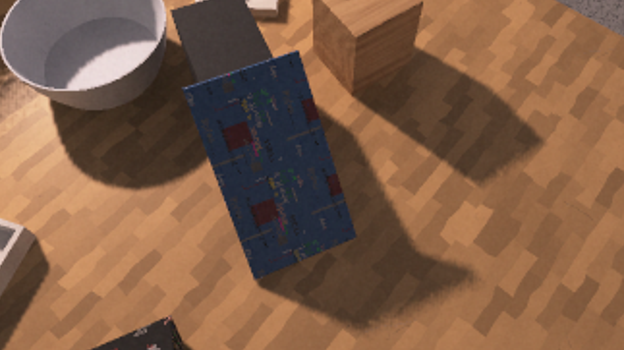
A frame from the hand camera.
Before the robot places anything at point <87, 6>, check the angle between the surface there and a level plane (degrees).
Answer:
68
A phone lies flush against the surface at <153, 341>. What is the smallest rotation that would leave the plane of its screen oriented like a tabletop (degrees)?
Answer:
44
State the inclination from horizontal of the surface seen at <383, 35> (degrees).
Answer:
89
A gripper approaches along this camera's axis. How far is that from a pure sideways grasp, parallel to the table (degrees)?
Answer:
63
